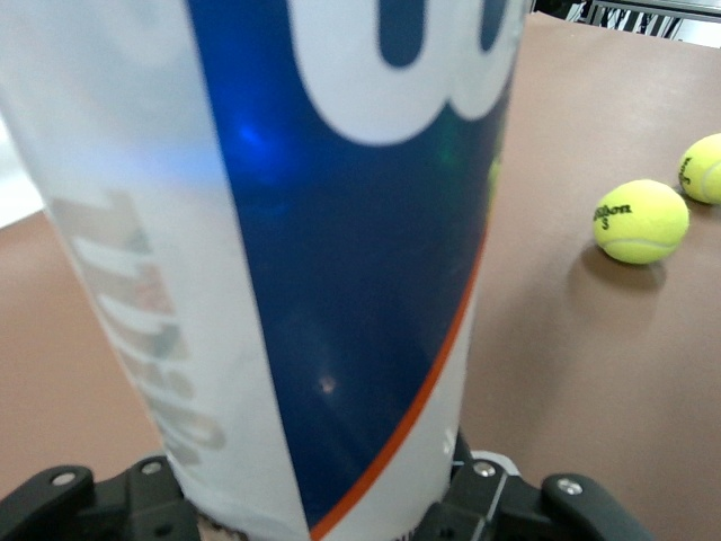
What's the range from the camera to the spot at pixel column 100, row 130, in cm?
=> 6
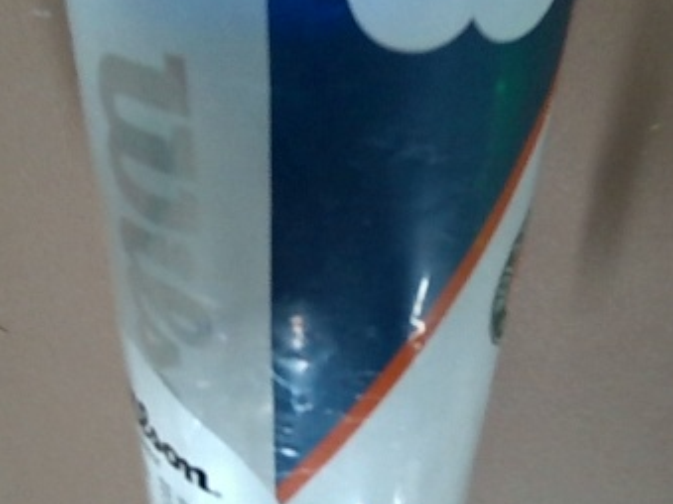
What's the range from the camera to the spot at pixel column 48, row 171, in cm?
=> 18
